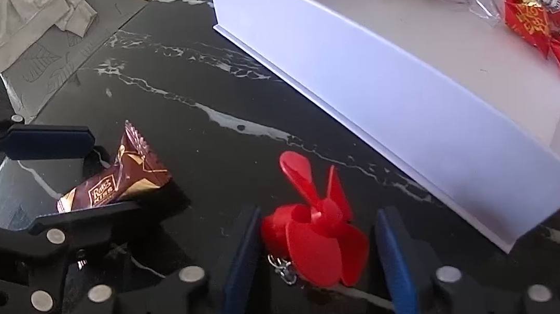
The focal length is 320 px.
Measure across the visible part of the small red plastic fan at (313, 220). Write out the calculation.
Physical span ≈ 3.3 cm
Edge pixels: (274, 210), (363, 234)
Span in the image = √((363 − 274)² + (234 − 210)²) = 92 px
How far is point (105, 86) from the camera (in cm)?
17.8
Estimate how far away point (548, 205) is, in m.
0.086
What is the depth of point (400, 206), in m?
0.130
